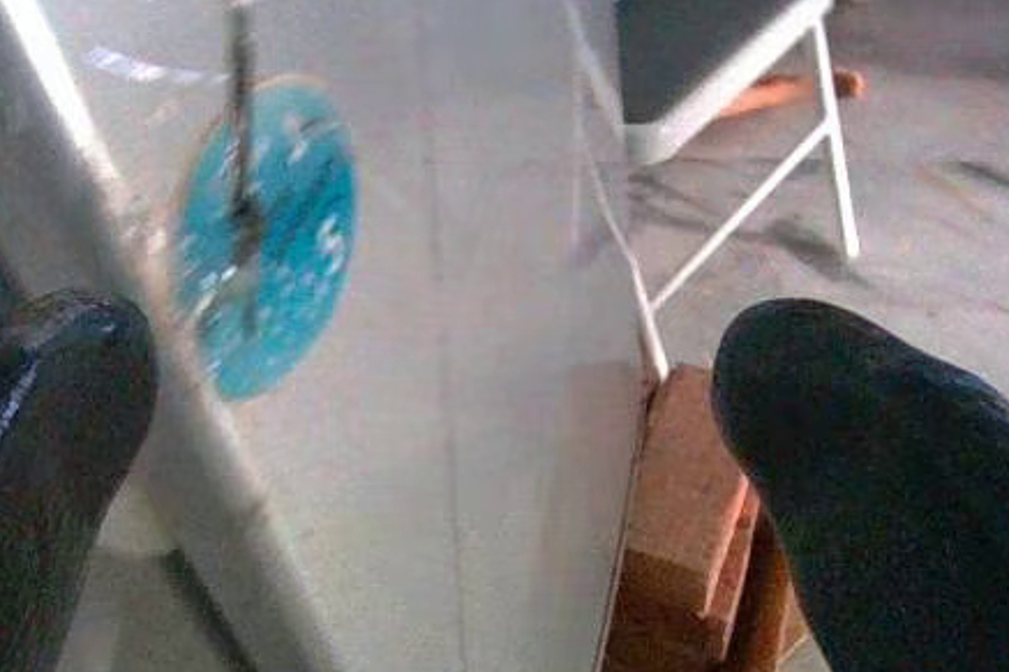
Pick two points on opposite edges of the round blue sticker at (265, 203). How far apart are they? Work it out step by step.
Physical span ≈ 7.2 cm
Edges: (265, 86), (265, 389)
Span in pixels = 389 - 86 = 303 px
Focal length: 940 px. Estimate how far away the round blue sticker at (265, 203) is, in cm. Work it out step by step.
Distance from the camera = focal length * physical span / span in pixels = 940 * 7.2 / 303 = 22.3 cm
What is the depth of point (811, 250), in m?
1.176
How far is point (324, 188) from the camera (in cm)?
24.2
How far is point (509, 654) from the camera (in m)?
0.437
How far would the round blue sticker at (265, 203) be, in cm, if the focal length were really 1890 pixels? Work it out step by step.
Distance from the camera = focal length * physical span / span in pixels = 1890 * 7.2 / 303 = 44.9 cm
